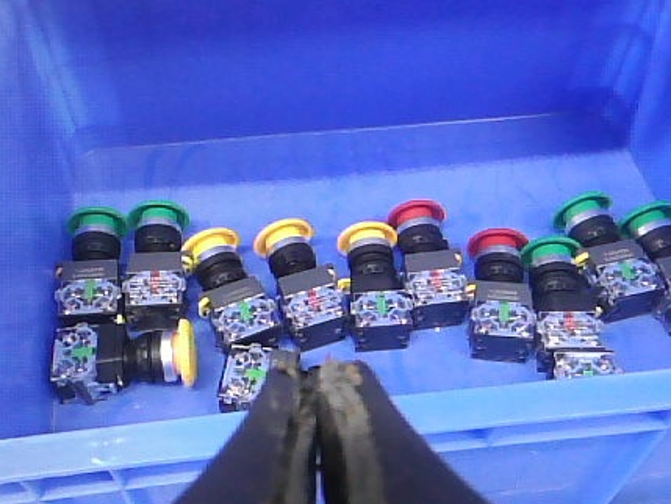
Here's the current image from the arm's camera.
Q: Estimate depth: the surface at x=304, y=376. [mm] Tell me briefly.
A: The camera is separated from the surface at x=304, y=376 by 107 mm.
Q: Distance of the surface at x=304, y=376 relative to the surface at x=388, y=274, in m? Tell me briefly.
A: The distance from the surface at x=388, y=274 to the surface at x=304, y=376 is 0.356 m.
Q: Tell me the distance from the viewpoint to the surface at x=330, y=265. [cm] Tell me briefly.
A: The estimated depth of the surface at x=330, y=265 from the camera is 46.1 cm.
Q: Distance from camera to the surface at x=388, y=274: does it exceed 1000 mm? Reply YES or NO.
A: NO
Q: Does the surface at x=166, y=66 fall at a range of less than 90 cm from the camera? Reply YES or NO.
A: YES
